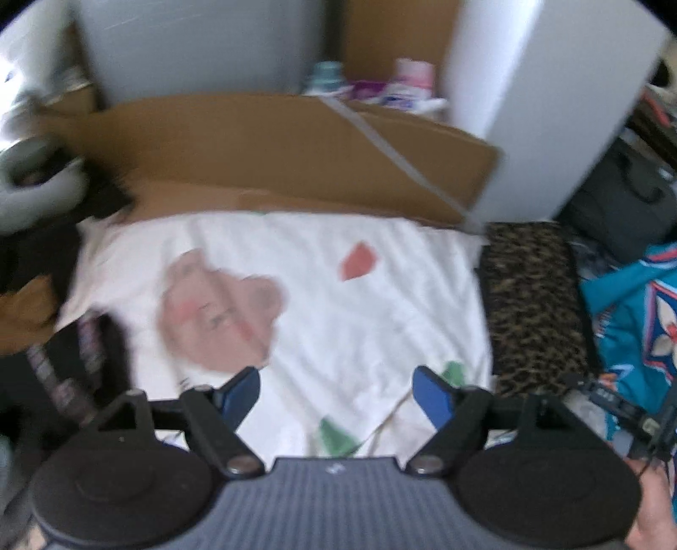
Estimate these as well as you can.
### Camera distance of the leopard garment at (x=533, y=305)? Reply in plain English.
Measured from the camera, the leopard garment at (x=533, y=305) is 425 mm away.

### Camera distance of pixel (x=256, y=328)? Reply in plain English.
Measured from the camera, pixel (x=256, y=328) is 454 mm away.

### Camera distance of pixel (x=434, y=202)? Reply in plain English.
Measured from the camera, pixel (x=434, y=202) is 549 mm away.

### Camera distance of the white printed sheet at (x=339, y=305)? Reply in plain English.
Measured from the camera, the white printed sheet at (x=339, y=305) is 483 mm away.

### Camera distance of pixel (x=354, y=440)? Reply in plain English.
Measured from the camera, pixel (x=354, y=440) is 392 mm away.

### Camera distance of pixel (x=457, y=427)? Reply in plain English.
Measured from the camera, pixel (x=457, y=427) is 71 mm away.

